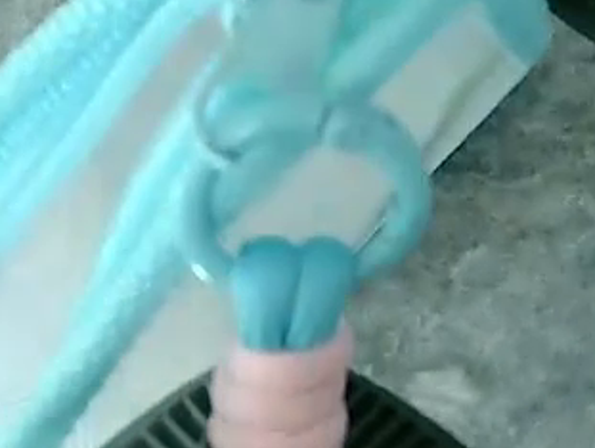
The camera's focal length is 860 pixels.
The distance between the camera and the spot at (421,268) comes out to 0.278 meters.
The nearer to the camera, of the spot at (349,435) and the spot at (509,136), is the spot at (349,435).
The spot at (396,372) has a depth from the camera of 0.281 meters.
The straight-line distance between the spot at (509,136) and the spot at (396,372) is 0.084 meters.
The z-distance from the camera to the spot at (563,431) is 0.262 meters.
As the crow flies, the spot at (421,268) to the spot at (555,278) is 0.042 meters.
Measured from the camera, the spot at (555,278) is 0.263 meters away.
